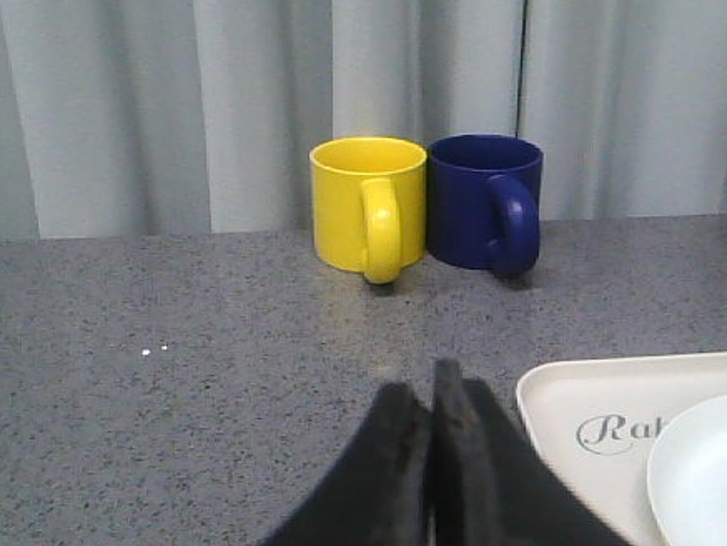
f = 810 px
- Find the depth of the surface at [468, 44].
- 63.0 cm
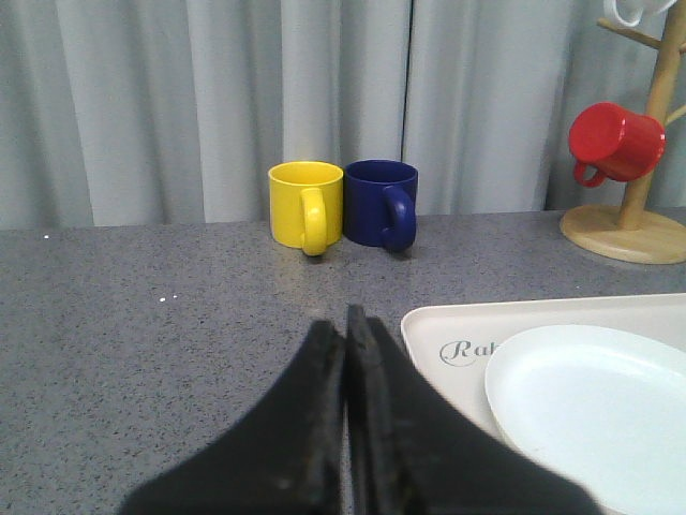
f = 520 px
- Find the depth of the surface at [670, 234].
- 63.0 cm
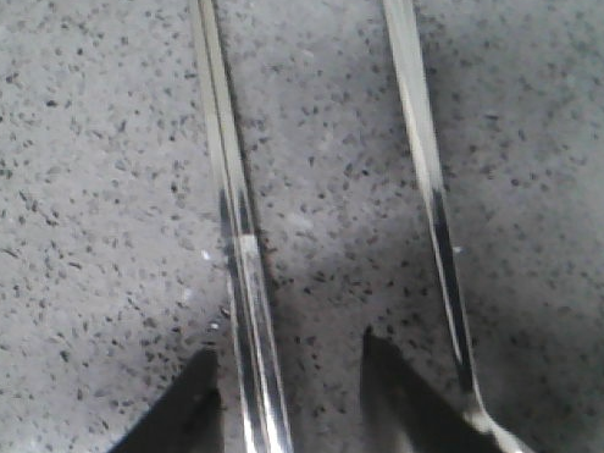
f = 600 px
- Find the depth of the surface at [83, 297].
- 16.6 cm
